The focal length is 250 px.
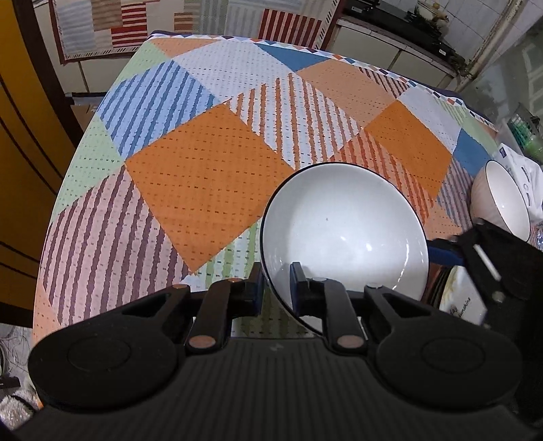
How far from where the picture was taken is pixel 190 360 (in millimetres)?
52

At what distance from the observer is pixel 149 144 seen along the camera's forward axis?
0.210 m

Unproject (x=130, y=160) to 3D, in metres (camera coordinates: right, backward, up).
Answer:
(-0.130, -0.199, 0.044)

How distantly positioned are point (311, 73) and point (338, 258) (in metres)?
0.262

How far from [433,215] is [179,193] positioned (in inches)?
10.29

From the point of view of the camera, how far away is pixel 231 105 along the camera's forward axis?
25.0cm

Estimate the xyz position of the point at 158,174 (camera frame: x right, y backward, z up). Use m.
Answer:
(-0.099, -0.199, 0.030)

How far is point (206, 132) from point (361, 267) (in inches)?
7.11

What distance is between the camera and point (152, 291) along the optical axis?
0.523 ft

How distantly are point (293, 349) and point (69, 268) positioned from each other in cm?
19.0

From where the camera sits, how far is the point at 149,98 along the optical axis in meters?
0.234

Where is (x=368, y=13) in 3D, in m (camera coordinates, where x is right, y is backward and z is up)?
(0.409, -0.801, 0.857)

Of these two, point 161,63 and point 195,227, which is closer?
point 195,227

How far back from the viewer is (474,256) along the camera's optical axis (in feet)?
0.447

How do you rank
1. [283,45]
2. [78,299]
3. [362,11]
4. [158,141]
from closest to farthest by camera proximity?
[78,299]
[158,141]
[283,45]
[362,11]

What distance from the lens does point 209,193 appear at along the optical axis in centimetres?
20.2

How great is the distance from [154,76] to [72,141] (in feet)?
0.744

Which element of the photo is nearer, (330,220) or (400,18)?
(330,220)

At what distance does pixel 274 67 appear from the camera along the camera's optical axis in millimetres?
298

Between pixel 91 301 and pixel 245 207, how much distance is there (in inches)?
5.74

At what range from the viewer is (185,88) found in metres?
0.250

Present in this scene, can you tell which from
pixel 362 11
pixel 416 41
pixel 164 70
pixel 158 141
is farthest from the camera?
pixel 416 41
